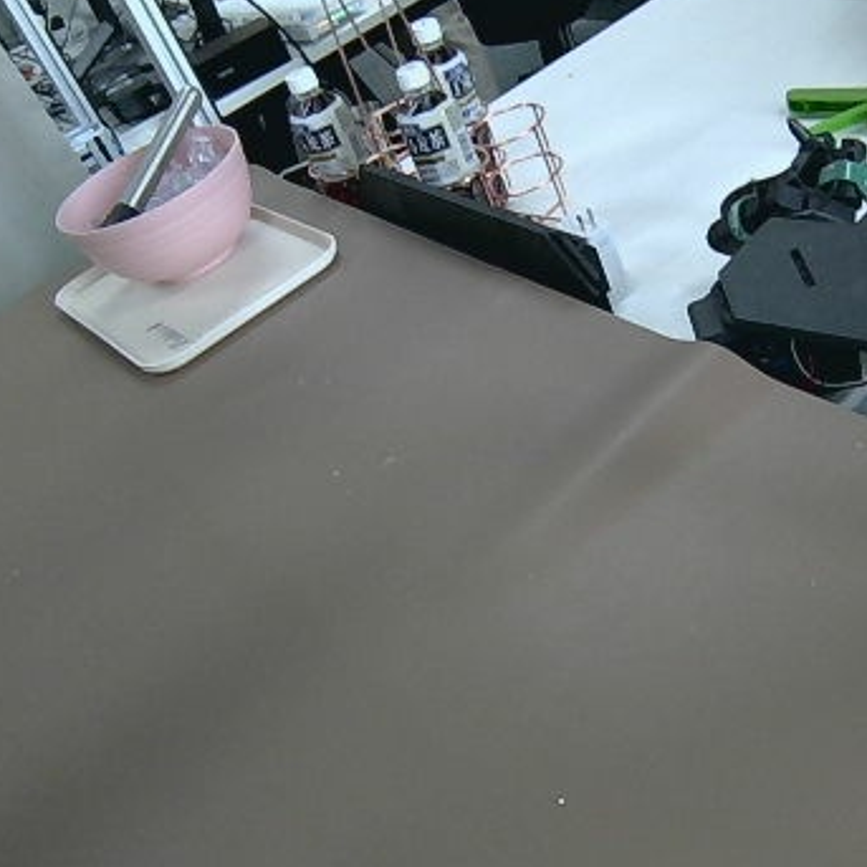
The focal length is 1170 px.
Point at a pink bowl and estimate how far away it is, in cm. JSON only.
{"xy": [180, 238], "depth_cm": 112.4}
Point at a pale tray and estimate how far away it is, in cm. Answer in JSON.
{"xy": [160, 327], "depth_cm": 111.8}
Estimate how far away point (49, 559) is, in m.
0.89
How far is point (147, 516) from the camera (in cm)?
88.6
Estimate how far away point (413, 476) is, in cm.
81.7
